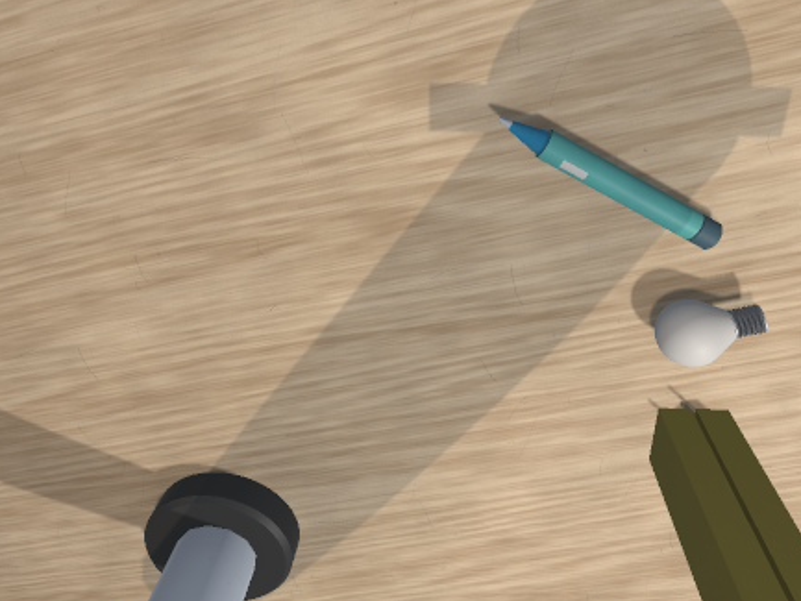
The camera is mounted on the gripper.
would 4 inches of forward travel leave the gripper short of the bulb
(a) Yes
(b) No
a
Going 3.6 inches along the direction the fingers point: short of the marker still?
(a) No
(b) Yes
b
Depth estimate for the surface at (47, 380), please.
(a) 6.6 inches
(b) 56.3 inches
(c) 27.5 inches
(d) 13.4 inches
d
